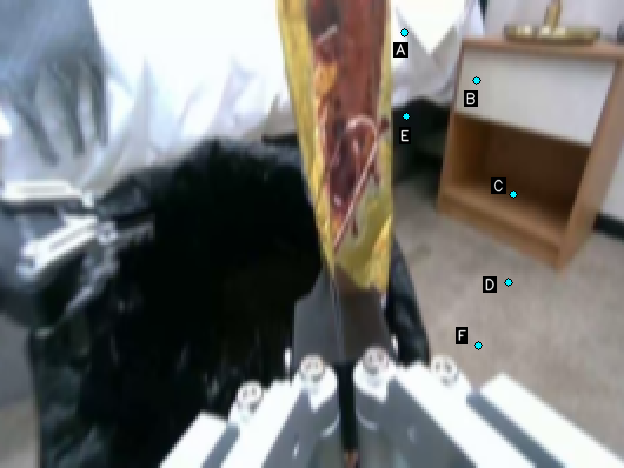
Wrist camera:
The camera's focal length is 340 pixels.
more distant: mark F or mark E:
Mark E.
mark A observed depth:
838 mm.
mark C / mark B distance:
363 mm.
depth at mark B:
972 mm.
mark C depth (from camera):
1145 mm.
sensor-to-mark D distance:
914 mm.
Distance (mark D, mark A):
578 mm.
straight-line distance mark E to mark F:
561 mm.
